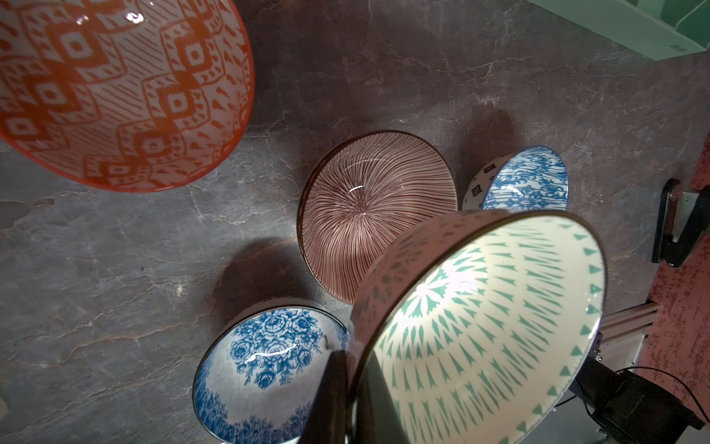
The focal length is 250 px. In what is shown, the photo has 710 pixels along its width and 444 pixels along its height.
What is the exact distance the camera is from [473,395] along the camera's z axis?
0.13 metres

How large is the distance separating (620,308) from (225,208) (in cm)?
70.6

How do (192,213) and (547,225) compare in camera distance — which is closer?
(547,225)

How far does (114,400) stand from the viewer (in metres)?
0.20

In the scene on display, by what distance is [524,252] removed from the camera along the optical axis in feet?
0.38

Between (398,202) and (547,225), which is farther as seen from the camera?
(398,202)

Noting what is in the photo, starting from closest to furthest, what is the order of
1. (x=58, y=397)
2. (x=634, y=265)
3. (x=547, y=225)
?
(x=547, y=225) < (x=58, y=397) < (x=634, y=265)

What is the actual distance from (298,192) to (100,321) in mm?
173

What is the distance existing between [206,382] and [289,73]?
0.22 metres

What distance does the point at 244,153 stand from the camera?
0.635ft

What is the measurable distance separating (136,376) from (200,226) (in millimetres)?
131

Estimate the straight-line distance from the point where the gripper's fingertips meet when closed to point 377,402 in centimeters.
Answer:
2.9

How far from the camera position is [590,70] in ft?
0.99

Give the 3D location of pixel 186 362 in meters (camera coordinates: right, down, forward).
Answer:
(-0.143, 0.115, 0.216)

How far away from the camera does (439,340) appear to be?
0.15m

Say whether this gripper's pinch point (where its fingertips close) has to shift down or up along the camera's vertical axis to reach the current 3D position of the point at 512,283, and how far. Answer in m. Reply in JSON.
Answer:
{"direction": "up", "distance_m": 0.020}

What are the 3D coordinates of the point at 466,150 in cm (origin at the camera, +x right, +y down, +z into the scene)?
(12.2, -7.0, 26.6)

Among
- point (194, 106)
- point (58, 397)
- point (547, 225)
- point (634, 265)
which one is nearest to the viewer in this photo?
point (547, 225)

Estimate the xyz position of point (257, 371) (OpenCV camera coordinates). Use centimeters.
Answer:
(-8.6, 12.8, 22.6)

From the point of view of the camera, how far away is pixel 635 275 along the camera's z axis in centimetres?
47.2

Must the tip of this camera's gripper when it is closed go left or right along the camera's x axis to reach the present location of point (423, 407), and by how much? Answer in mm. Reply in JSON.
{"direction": "right", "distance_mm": 37}

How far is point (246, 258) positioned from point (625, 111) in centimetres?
51.6

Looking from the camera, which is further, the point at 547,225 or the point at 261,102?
the point at 261,102

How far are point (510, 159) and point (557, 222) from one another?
15.3 centimetres

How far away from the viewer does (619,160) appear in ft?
1.21

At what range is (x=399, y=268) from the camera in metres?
0.08

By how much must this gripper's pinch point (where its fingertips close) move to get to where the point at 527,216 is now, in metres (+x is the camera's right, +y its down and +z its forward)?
(0.054, -0.052, -0.019)
